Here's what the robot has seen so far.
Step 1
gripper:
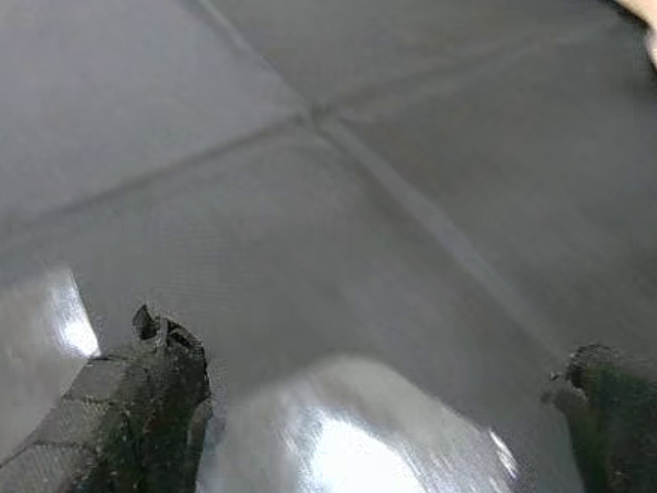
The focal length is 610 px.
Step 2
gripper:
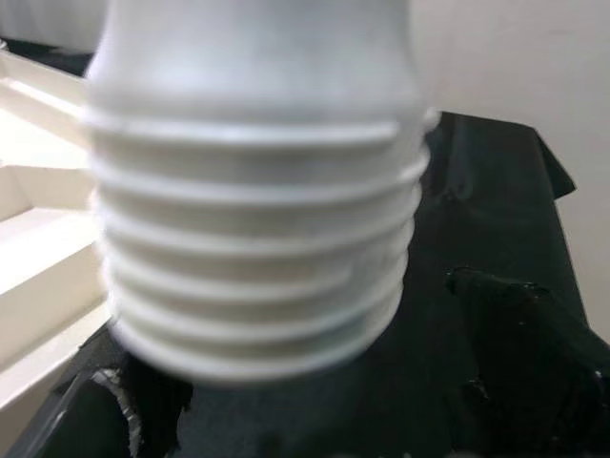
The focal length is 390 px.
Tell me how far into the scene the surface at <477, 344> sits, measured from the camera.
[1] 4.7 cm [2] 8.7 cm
[2] 8.7 cm
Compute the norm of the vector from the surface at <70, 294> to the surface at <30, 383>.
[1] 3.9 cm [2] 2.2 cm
[1] 3.9 cm
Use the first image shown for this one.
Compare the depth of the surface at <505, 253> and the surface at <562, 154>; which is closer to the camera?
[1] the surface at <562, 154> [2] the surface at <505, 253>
[2] the surface at <505, 253>
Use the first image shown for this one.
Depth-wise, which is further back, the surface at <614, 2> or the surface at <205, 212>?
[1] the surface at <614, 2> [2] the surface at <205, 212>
[1] the surface at <614, 2>
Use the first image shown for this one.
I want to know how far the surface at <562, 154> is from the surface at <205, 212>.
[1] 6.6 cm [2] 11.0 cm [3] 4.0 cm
[2] 11.0 cm
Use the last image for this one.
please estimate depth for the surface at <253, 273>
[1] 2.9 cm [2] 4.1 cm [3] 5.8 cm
[3] 5.8 cm
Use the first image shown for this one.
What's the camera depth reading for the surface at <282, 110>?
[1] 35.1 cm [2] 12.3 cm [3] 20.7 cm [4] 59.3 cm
[3] 20.7 cm
